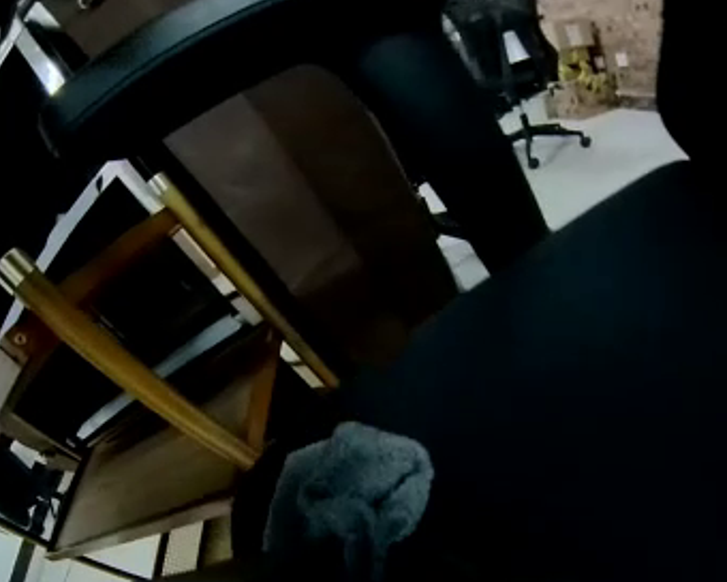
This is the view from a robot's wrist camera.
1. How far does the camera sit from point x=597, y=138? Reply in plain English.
Point x=597, y=138 appears at a camera distance of 190.1 cm.
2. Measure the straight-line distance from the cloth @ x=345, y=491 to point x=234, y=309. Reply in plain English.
The 3D distance between the cloth @ x=345, y=491 and point x=234, y=309 comes to 53.5 cm.
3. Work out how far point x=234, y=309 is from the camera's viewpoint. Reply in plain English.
From where the picture was taken, point x=234, y=309 is about 57.2 cm away.
